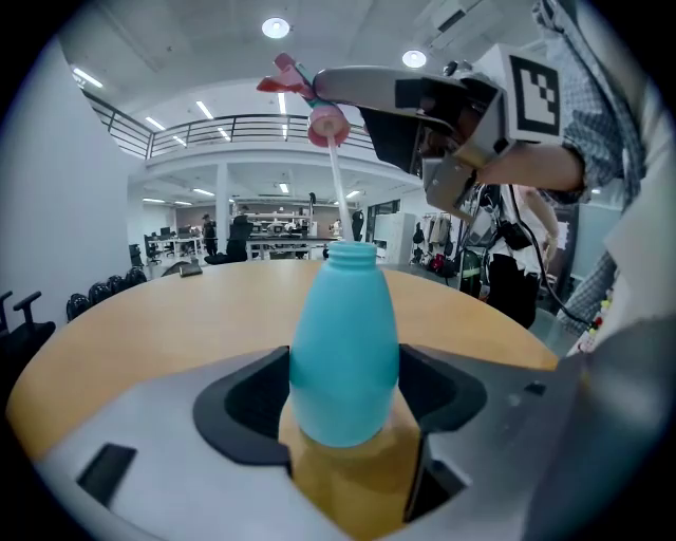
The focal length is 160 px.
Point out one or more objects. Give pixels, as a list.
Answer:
- bottle (344, 318)

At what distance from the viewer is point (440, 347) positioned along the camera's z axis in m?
0.19

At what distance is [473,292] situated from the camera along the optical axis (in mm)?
1196

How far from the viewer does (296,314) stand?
0.27 metres
